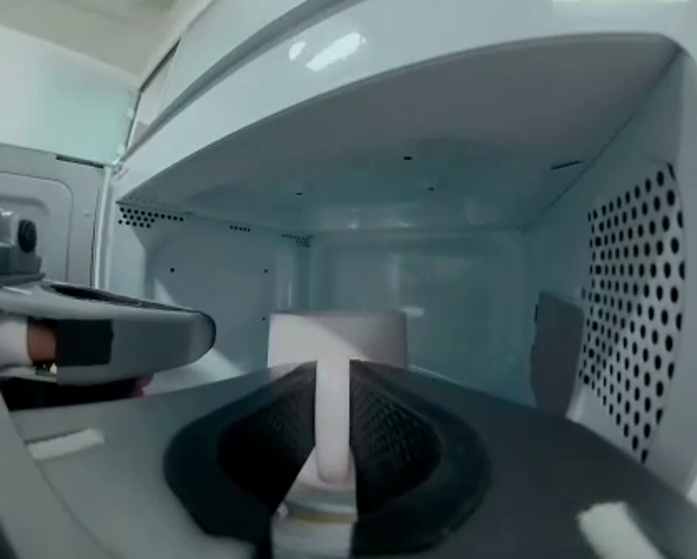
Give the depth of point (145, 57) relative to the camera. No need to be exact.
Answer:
~151 cm
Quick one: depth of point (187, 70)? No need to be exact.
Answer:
~90 cm
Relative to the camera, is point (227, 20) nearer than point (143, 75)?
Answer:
yep
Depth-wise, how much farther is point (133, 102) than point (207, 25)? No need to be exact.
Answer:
~73 cm
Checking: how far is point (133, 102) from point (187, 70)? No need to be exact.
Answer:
~151 cm
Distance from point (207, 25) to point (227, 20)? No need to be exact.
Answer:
~32 cm
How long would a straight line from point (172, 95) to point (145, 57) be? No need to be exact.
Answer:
~172 cm
